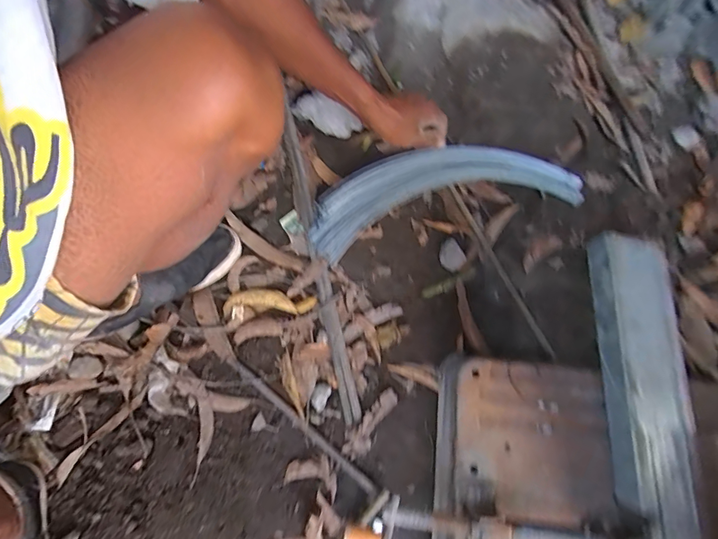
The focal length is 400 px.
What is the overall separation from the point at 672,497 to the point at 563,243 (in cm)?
35.9

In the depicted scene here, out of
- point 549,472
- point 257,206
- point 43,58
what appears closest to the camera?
point 43,58

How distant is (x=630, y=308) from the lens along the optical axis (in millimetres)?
471

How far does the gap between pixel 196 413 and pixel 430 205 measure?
0.466 metres

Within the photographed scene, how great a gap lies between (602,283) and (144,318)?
2.014 ft

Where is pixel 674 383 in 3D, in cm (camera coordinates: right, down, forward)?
(36.2, 13.1, 46.2)

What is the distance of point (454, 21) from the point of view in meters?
0.700

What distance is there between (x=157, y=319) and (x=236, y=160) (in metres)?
0.365

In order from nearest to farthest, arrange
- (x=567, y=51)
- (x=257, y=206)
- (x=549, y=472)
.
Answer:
(x=549, y=472) → (x=257, y=206) → (x=567, y=51)

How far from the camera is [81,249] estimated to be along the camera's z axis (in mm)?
321

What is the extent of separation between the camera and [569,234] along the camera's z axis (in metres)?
0.647

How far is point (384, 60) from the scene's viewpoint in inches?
29.53

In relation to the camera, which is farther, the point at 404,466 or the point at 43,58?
the point at 404,466

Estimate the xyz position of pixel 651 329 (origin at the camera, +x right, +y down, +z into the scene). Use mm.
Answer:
(342, 70, 471)

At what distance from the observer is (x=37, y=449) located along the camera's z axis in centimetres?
51.2

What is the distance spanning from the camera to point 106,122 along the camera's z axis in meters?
0.276

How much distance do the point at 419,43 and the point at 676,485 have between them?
72.4cm

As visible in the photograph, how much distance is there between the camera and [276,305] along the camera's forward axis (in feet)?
1.939

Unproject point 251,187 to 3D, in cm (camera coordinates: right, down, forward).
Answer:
(-17.6, -13.4, 65.9)

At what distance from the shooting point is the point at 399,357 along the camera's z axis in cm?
59.0

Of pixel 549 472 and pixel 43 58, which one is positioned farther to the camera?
pixel 549 472

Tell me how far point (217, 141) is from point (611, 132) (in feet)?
2.291

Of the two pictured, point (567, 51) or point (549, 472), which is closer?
point (549, 472)
